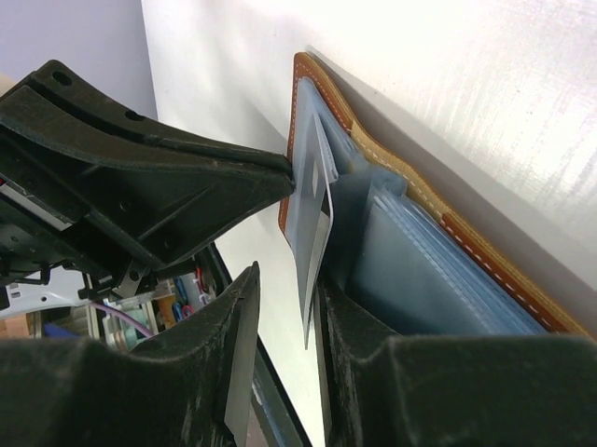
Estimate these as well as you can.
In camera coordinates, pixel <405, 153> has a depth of 11.5 centimetres.
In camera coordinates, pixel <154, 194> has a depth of 17.2 centimetres.
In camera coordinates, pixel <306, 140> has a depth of 14.4 centimetres.
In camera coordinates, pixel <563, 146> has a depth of 7.4 centimetres.
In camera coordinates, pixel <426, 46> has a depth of 9.9 centimetres.
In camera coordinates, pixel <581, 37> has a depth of 6.8 centimetres.
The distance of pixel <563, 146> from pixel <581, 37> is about 2.0 centimetres.
